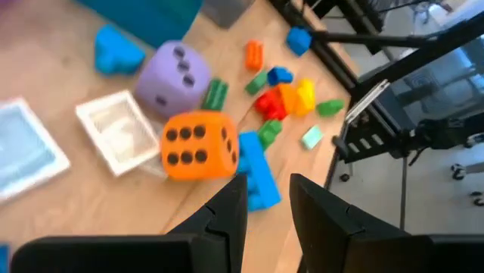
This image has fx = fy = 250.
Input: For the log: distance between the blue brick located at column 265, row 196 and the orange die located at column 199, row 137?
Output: They're about 6.2 inches apart.
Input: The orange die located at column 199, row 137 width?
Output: It measures about 3.8 inches.
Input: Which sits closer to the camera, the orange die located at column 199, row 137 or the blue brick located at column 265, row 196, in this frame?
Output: The orange die, it seems.
